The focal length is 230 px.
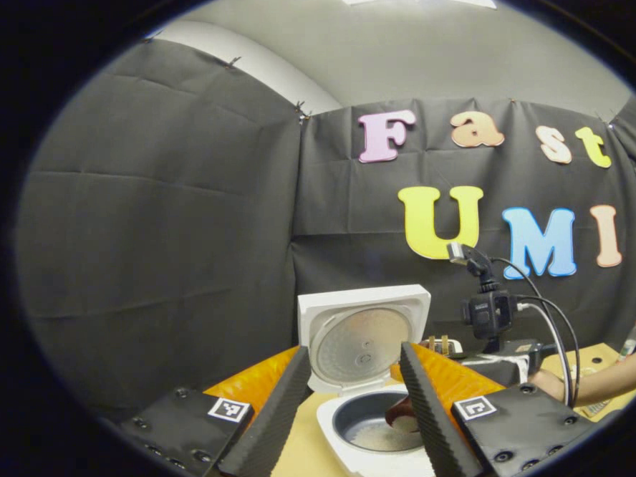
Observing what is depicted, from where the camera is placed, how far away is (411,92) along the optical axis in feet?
6.546

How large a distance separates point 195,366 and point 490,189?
1.382 meters

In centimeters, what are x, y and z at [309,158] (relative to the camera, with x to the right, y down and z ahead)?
(-5.9, -48.4, 115.8)

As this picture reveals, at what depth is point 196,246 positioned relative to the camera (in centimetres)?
71.2

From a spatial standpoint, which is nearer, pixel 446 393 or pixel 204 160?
pixel 446 393

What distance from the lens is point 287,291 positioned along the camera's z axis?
3.388 feet

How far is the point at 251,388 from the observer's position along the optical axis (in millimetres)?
88

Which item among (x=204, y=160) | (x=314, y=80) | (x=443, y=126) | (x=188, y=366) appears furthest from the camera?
(x=314, y=80)

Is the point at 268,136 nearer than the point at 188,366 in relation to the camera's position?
No

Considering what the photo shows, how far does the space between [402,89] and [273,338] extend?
115.12 inches

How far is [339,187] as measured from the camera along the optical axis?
1.056 metres

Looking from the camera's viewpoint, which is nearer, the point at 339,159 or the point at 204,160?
the point at 204,160

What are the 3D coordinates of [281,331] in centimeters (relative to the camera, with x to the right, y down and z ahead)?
(-18.2, 48.0, 96.0)

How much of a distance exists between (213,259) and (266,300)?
1.031ft

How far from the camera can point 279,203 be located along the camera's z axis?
1055mm

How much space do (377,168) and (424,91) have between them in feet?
6.593

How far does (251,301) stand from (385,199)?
748 millimetres

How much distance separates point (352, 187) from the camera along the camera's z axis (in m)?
1.032

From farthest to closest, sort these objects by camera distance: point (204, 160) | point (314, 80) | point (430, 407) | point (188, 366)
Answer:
point (314, 80) → point (204, 160) → point (188, 366) → point (430, 407)

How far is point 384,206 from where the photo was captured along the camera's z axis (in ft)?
3.111

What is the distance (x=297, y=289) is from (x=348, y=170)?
695 mm

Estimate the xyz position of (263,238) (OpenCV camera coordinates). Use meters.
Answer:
(-0.236, -0.003, 0.960)

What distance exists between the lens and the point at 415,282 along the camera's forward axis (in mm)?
848
